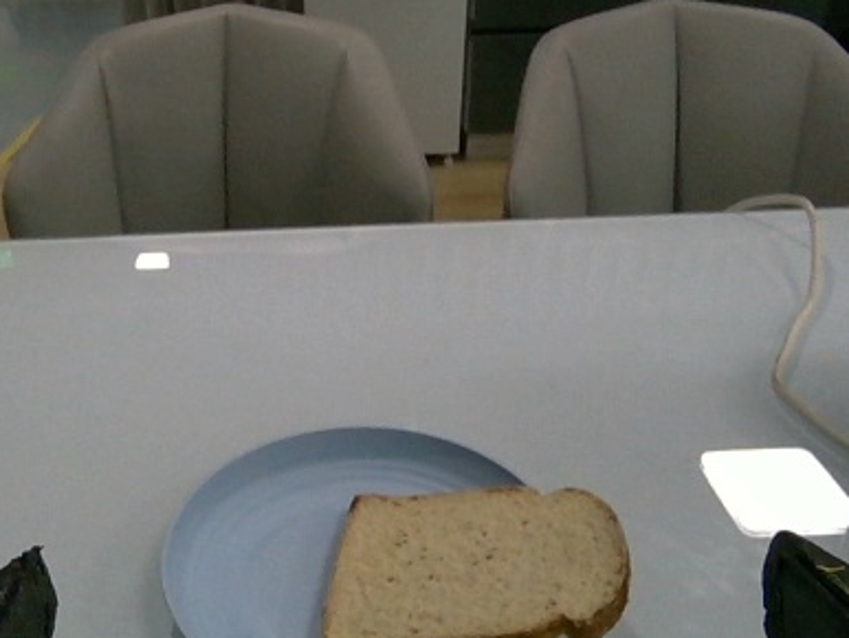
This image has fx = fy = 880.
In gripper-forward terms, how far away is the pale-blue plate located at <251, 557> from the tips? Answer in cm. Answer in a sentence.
Depth-wise, along the approach, the pale-blue plate located at <251, 557> lies in front of the fingers by 26.9 centimeters.
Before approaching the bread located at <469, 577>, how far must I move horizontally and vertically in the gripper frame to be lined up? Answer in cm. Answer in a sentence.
The alignment correction needed for the bread located at <469, 577> in gripper coordinates is 6.8 centimeters to the right and 21.9 centimeters down.
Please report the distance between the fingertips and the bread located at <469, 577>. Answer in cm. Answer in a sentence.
Right now, the bread located at <469, 577> is 31.8 centimeters from the gripper tips.
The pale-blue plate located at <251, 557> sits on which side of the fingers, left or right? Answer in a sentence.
Relative to my fingers, the pale-blue plate located at <251, 557> is on my left.
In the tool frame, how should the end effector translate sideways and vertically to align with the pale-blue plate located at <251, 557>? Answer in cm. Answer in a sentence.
The in-plane displacement from the gripper axis to the pale-blue plate located at <251, 557> amounts to 3.5 centimeters to the left and 25.1 centimeters down.
